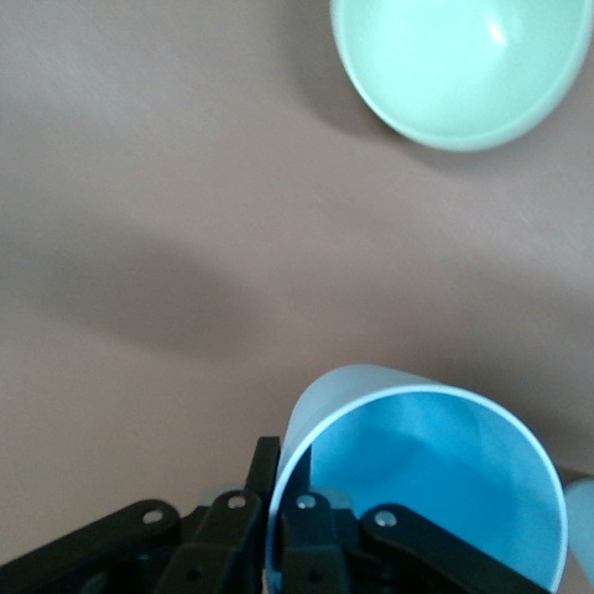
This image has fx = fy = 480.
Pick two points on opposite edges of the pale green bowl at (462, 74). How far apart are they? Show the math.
Physical size ≈ 12.3 cm
Edges: (348, 75), (576, 75)
Size in the image = 576 - 348 = 228 px
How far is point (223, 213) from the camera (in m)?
0.31
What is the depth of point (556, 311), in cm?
34.6
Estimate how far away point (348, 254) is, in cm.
32.6
